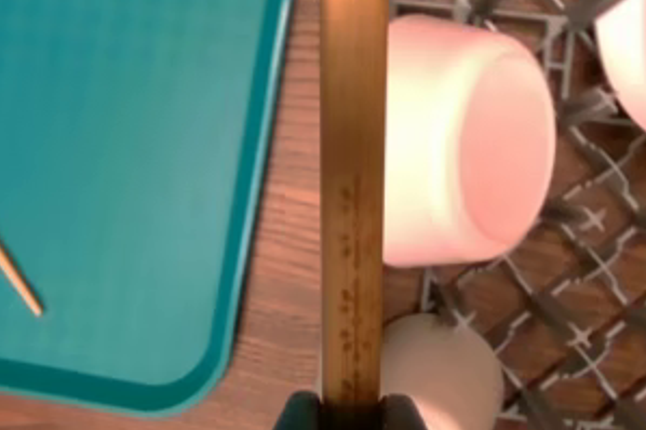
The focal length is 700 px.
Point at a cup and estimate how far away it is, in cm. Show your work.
Pixel: (472, 113)
Edges: (467, 259), (472, 26)
Span in the image = √((472 - 467)² + (259 - 26)²) = 233 px
Physical span ≈ 9.7 cm
Distance = focal length × physical span / span in the image = 700 × 9.7 / 233 = 29.1 cm
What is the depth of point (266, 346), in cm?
40.8
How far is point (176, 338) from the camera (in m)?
0.409
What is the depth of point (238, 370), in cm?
41.0
